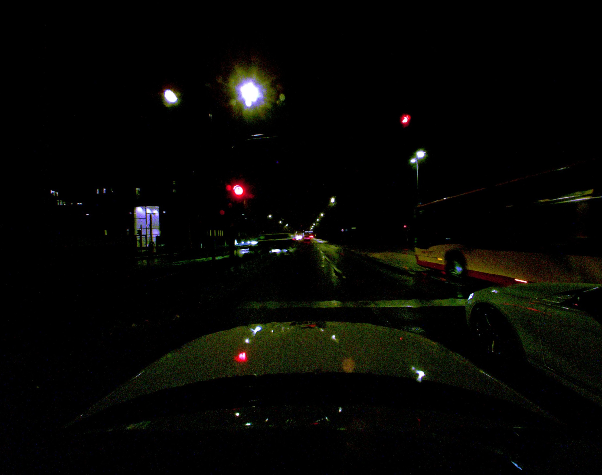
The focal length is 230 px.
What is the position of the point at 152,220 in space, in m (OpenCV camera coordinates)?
(-19.38, -1.96, 28.64)

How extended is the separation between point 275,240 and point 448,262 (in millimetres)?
17696

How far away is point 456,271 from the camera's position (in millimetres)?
7244

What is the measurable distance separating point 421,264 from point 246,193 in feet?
25.2

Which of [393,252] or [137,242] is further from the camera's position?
[137,242]

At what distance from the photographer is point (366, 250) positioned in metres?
21.1

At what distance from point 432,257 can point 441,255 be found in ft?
1.92

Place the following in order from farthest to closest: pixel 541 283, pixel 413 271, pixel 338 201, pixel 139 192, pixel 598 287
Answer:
pixel 338 201 > pixel 139 192 > pixel 413 271 > pixel 541 283 > pixel 598 287

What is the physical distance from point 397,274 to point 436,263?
1.46 m

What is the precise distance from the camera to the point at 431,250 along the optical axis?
28.5ft

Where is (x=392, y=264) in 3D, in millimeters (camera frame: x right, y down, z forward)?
(4633, 1471, 12016)

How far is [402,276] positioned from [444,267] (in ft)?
4.59

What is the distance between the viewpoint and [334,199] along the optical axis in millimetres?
53191

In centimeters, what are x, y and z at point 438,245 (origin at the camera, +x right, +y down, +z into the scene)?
(485, 33, 817)

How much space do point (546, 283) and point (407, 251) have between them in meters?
17.6

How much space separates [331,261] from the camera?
13.5 m

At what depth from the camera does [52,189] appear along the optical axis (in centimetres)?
297

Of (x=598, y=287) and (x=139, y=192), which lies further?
(x=139, y=192)

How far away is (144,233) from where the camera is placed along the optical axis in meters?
28.2

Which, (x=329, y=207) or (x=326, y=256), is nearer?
(x=326, y=256)

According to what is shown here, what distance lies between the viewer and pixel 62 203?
113 inches

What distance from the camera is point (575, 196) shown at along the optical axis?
190 inches

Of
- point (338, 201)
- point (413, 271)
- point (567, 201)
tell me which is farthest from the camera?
point (338, 201)
